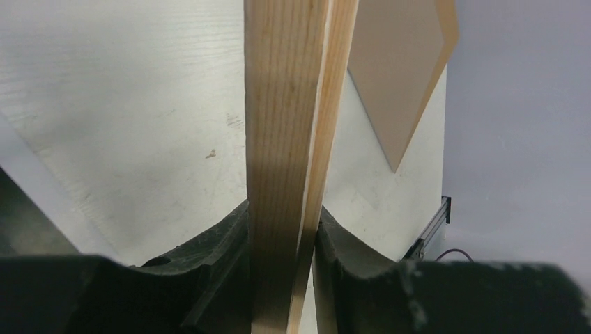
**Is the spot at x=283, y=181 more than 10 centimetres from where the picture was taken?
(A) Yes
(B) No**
(B)

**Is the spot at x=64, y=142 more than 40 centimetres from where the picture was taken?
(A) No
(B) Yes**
(A)

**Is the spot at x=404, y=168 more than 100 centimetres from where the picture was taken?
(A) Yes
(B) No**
(B)

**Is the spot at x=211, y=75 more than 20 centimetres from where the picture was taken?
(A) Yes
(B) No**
(A)

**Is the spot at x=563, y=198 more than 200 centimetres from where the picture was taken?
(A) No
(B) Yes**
(A)

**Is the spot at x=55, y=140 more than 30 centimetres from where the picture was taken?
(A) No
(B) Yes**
(A)

